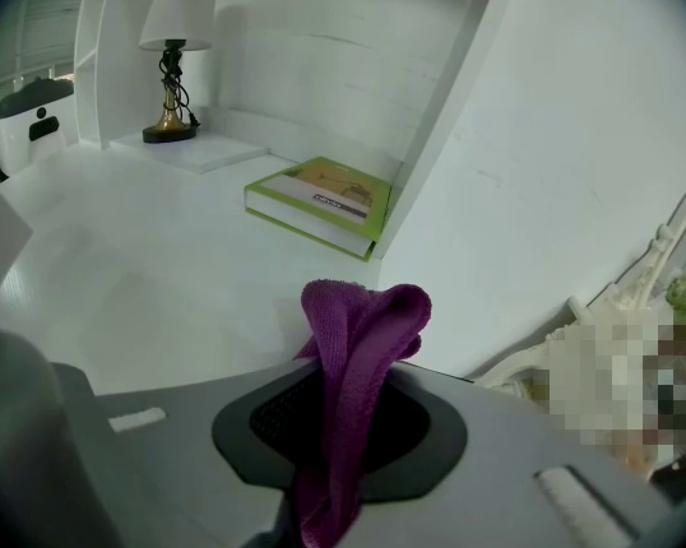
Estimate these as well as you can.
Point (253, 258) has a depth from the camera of 6.6 inches.
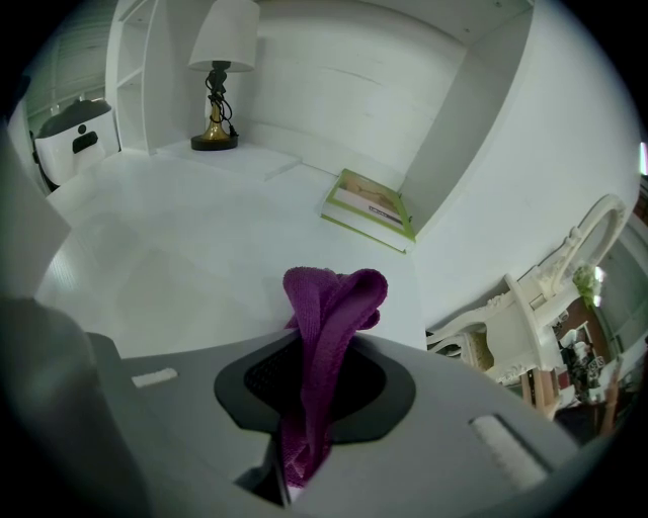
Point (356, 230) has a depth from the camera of 9.4 inches.
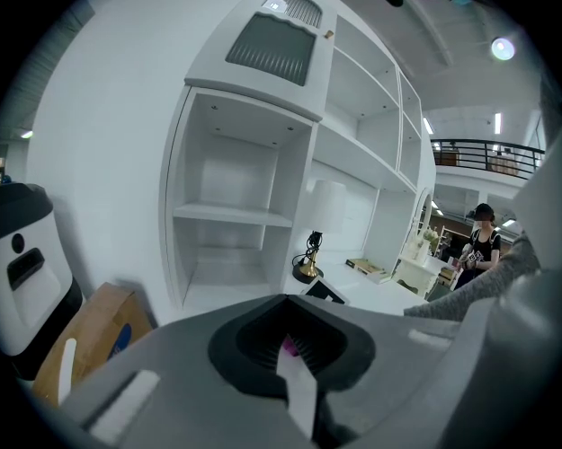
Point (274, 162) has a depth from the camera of 19.4 inches.
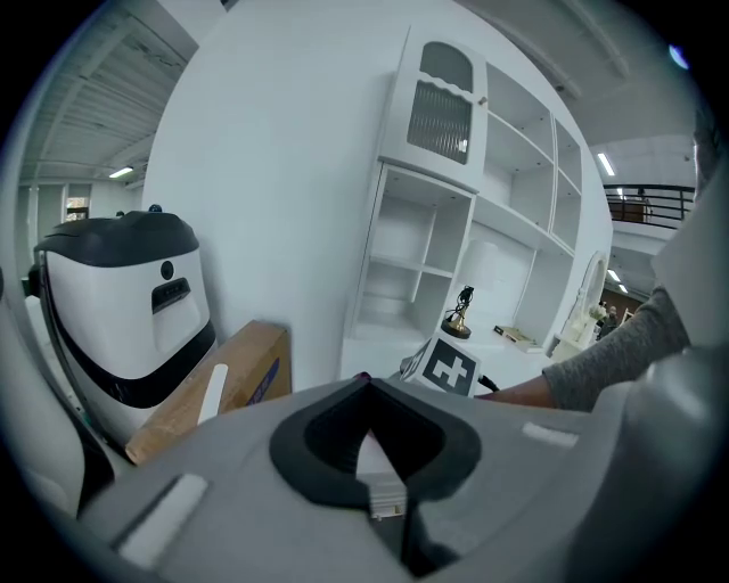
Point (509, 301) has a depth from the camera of 32.3 inches.
